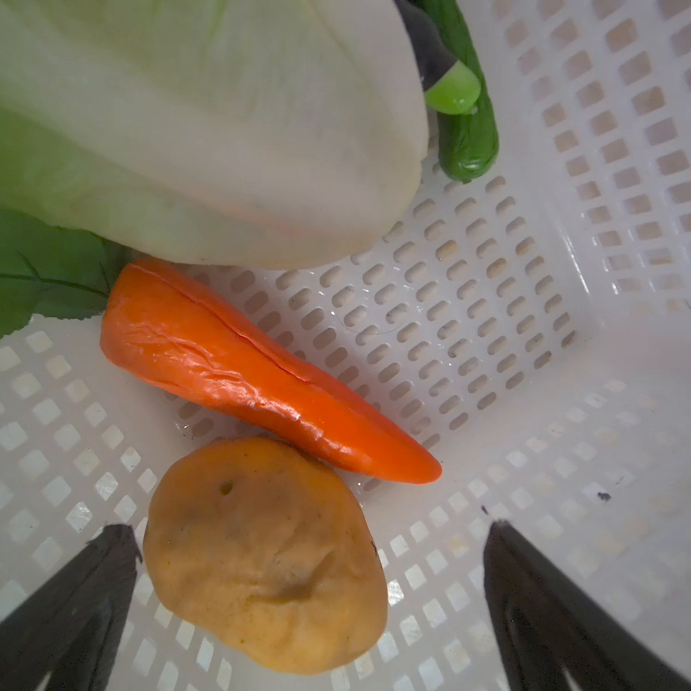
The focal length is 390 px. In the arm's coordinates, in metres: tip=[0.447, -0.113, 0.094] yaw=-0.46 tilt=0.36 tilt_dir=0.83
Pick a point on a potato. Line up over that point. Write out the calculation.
Potato: at (266, 556)
Where the gripper would land: (290, 477)
Offset right in the image ≈ -0.009 m
Offset up in the image ≈ -0.017 m
Image right, in the arm's axes = (cos(yaw), sin(yaw)) = (cos(-0.46), sin(-0.46)) = (0.896, -0.444)
Image up, in the arm's axes = (-sin(yaw), cos(yaw)) = (0.444, 0.896)
Move = offset right · image right + offset up · image up = -0.009 · (0.896, -0.444) + (-0.017) · (0.444, 0.896) = (-0.016, -0.011) m
Target = tip + move = (0.447, -0.113) + (-0.016, -0.011) = (0.431, -0.124) m
Distance to move = √((-0.016)² + (-0.011)²) = 0.019 m
Lined up before moving (within 0.02 m)? 0.019 < 0.02, so yes
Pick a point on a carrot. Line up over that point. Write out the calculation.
Carrot: at (260, 383)
Where the gripper would land: (290, 477)
Offset right in the image ≈ -0.010 m
Offset up in the image ≈ 0.027 m
Image right, in the arm's axes = (cos(yaw), sin(yaw)) = (cos(-0.46), sin(-0.46)) = (0.896, -0.444)
Image up, in the arm's axes = (-sin(yaw), cos(yaw)) = (0.444, 0.896)
Move = offset right · image right + offset up · image up = -0.010 · (0.896, -0.444) + 0.027 · (0.444, 0.896) = (0.003, 0.029) m
Target = tip + move = (0.447, -0.113) + (0.003, 0.029) = (0.450, -0.084) m
Distance to move = √(0.003² + 0.029²) = 0.029 m
Lined up before moving (within 0.02 m)? 0.029 ≥ 0.02, so no
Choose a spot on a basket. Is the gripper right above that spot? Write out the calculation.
Basket: at (643, 179)
Where the gripper would land: (290, 477)
Offset right in the image ≈ 0.126 m
Offset up in the image ≈ 0.095 m
Image right, in the arm's axes = (cos(yaw), sin(yaw)) = (cos(-0.46), sin(-0.46)) = (0.896, -0.444)
Image up, in the arm's axes = (-sin(yaw), cos(yaw)) = (0.444, 0.896)
Move = offset right · image right + offset up · image up = 0.126 · (0.896, -0.444) + 0.095 · (0.444, 0.896) = (0.155, 0.029) m
Target = tip + move = (0.447, -0.113) + (0.155, 0.029) = (0.602, -0.084) m
Distance to move = √(0.155² + 0.029²) = 0.158 m
Lined up (within 0.02 m)? 0.158 ≥ 0.02, so no
